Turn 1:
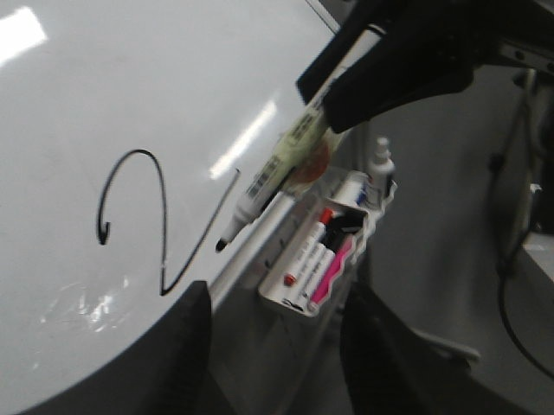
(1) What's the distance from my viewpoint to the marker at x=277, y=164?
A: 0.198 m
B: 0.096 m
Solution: A
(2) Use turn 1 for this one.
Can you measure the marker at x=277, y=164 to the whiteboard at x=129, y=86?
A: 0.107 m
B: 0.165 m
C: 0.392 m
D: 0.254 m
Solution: D
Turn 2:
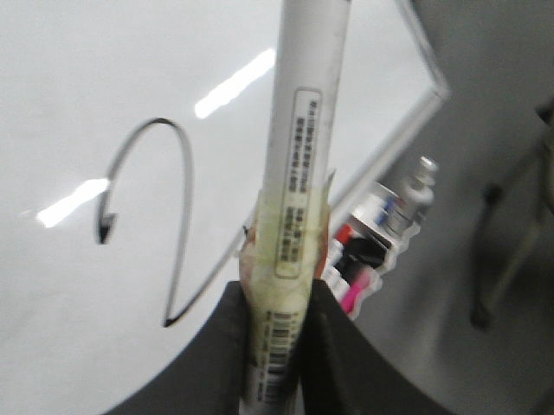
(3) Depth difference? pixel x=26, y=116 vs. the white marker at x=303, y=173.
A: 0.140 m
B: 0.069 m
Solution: A
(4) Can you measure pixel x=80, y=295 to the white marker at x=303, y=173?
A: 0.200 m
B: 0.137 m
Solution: A
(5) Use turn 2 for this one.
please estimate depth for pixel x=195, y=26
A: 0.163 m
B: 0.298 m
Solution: B
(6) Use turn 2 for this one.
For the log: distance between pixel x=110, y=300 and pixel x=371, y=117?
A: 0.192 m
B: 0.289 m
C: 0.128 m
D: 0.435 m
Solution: B
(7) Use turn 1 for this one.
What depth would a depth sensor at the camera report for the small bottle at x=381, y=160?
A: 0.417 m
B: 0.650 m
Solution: B
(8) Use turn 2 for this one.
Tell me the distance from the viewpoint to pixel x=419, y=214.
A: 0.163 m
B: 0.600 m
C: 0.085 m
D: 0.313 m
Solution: B
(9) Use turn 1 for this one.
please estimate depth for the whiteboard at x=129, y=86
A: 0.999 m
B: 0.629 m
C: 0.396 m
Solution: C
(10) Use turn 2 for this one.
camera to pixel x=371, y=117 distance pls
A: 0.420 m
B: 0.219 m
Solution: A
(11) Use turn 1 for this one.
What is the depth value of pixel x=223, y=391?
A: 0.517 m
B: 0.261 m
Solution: A
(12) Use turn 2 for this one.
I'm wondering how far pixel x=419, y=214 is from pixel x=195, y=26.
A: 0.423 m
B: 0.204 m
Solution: A
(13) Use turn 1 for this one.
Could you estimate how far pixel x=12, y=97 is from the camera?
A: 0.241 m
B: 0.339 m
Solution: B
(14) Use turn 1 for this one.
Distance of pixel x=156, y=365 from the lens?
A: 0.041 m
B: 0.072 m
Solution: B
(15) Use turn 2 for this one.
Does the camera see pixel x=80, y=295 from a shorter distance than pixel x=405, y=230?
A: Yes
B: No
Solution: A
